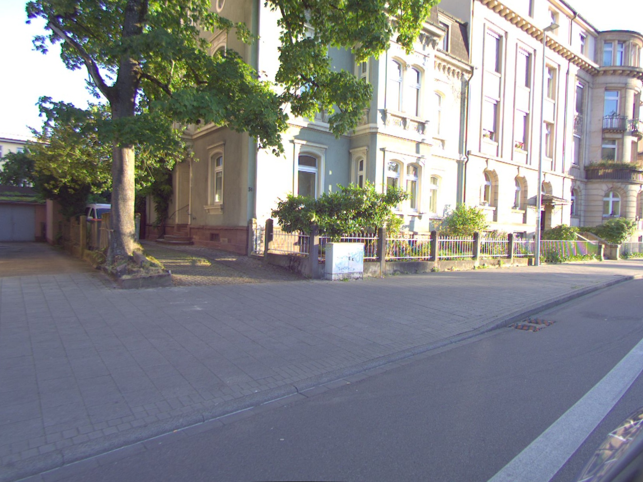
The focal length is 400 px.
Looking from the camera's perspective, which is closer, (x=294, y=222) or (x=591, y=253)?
(x=294, y=222)

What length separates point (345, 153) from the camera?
1596 cm

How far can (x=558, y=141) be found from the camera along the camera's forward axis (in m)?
27.8

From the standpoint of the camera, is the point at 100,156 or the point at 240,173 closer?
the point at 100,156

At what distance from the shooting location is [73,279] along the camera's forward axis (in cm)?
804

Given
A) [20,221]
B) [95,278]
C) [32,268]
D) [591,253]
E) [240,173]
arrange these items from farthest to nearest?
[20,221] → [591,253] → [240,173] → [32,268] → [95,278]

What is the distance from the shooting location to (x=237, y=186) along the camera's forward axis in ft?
45.8

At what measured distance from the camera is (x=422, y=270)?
13.1 metres

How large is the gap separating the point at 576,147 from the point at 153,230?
29.9 m

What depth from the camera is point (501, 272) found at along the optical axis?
14.1 m

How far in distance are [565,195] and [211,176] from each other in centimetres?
2370

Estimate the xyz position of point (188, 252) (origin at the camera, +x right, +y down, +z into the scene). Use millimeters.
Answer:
(-4612, 379, 13595)

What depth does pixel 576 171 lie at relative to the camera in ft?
98.6

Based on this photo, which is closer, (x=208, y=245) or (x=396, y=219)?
(x=396, y=219)

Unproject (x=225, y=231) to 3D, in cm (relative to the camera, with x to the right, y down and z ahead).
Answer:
(-357, -34, 1465)

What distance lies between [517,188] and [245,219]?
67.1 feet

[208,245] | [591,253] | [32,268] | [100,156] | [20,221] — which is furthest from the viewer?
[20,221]

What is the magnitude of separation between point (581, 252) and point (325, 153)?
15.0 metres

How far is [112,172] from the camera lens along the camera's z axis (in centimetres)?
890

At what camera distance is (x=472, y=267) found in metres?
14.9

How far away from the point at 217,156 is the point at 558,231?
1783 cm

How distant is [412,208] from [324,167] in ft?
13.9

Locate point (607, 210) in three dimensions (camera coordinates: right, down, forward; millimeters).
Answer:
(24821, -2569, 36074)
